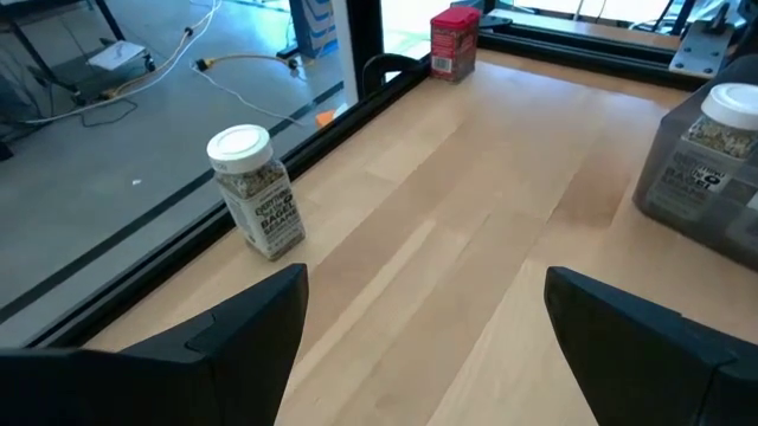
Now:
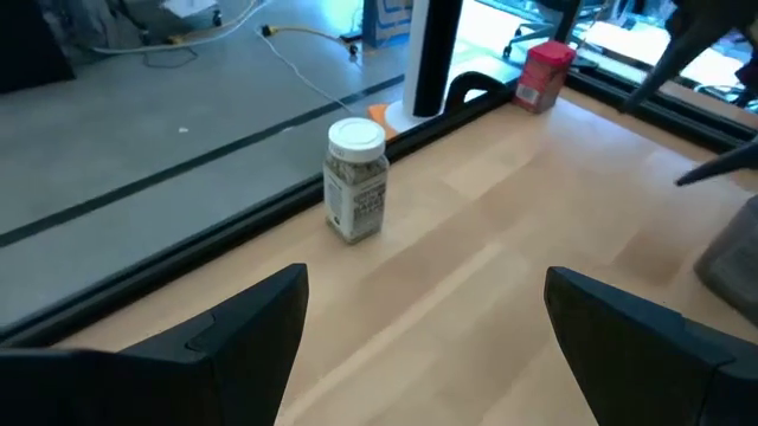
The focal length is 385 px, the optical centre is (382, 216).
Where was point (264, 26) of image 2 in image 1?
[199, 61]
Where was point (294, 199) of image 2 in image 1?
[205, 227]
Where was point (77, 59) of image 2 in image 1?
[10, 136]
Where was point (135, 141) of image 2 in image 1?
[88, 204]
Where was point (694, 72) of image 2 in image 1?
[625, 13]
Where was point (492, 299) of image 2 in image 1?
[429, 283]
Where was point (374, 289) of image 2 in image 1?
hidden
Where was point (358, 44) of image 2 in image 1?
[297, 58]
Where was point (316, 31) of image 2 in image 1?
[253, 54]
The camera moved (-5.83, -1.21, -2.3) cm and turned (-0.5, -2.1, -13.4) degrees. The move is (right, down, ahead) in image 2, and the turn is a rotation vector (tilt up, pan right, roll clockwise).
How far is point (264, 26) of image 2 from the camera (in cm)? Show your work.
Match in image 1: (199, 61)
Lens distortion: small
With the camera's turn undone = (199, 61) rotated by (0.5, 2.1, 13.4) degrees = (256, 23)
Shift in x = 256 - 264 = -8 px, too small to triangulate
Depth by eye ≈ 285.0 cm
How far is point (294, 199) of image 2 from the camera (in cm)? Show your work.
Match in image 1: (205, 227)
Lens distortion: small
With the camera's turn undone = (205, 227) rotated by (0.5, 2.1, 13.4) degrees = (224, 184)
Shift in x = 224 - 294 = -70 px
Pixels from centre = 224 - 382 = -158 px
Depth = (focal length * move right - pixels from centre * move ahead) / shift = (385 * (-5.83) - (-158) * (-2.3)) / (-70) = (-2244.55 - 363.4) / (-70) = -2607.95 / (-70) = 37.3 cm
